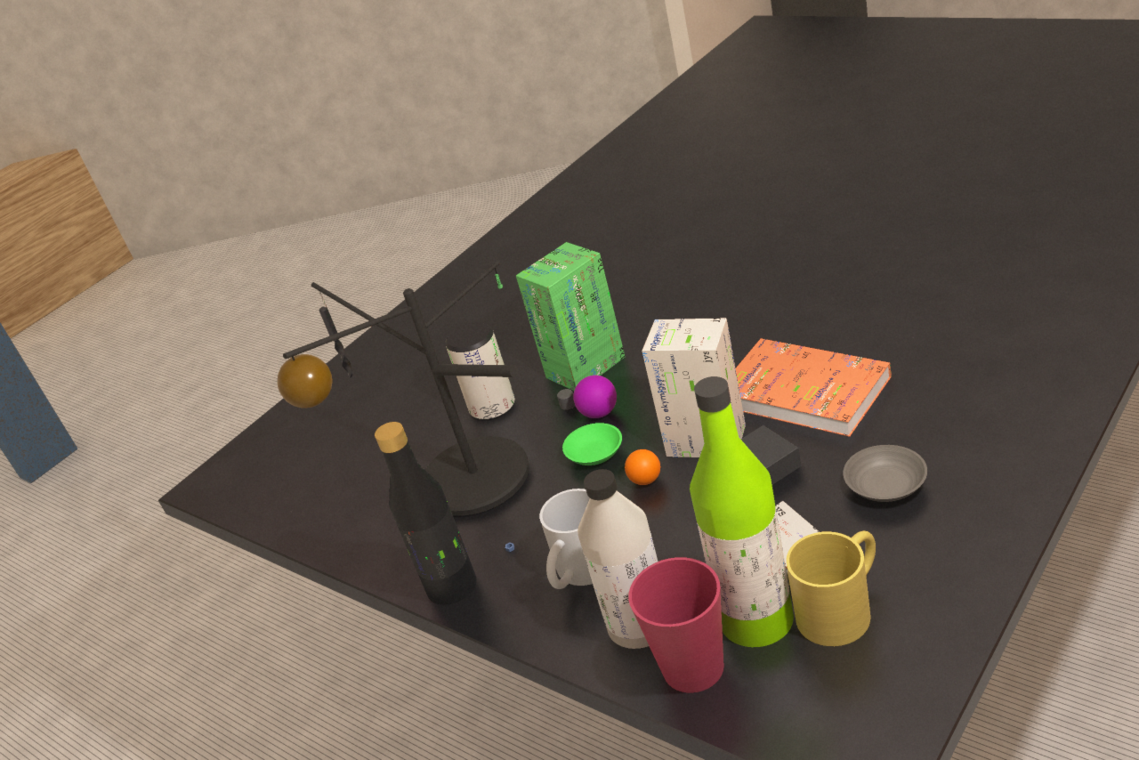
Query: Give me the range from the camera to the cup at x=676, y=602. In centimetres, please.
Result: Approximately 114 cm.
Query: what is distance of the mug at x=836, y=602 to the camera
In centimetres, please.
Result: Looks like 109 cm.
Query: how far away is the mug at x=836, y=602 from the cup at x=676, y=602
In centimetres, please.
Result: Looks like 16 cm.
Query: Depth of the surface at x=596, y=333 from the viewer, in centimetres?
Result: Maybe 155 cm.
